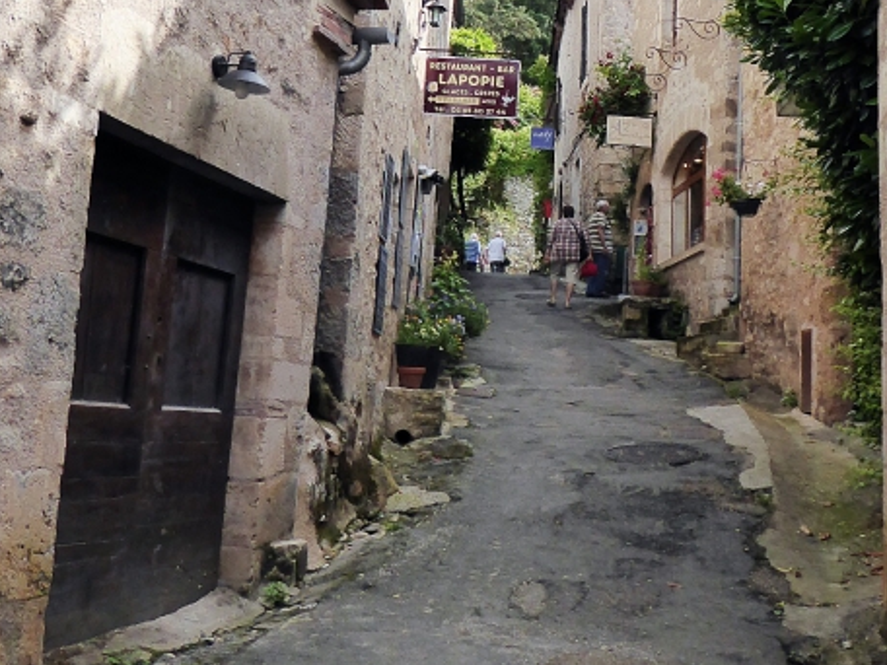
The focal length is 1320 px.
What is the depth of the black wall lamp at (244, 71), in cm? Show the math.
Edge pixels: (213, 79), (265, 79)
Real size ≈ 20.6 cm
Size in the image = 265 - 213 = 52 px
Distance from the camera = focal length · real size / size in the image = 1320 · 20.6 / 52 = 522.9 cm
